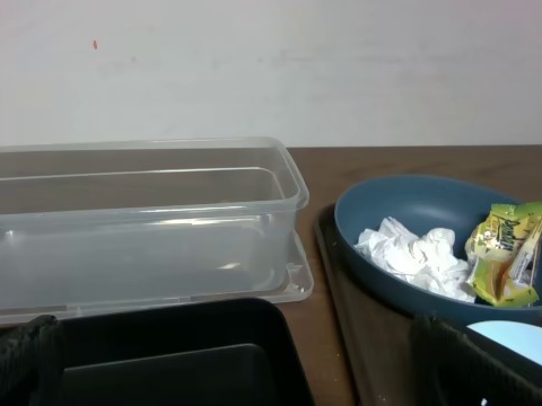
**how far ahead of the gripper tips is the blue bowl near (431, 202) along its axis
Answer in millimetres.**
about 293 millimetres

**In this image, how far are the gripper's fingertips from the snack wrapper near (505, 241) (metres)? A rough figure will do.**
about 0.33 metres

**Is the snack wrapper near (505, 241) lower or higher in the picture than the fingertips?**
higher

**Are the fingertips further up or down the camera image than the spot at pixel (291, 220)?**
down

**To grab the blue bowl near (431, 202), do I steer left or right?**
right

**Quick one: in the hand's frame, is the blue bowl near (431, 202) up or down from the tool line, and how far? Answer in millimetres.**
down 104 millimetres

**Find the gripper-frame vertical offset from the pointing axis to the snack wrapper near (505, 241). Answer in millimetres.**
down 99 millimetres

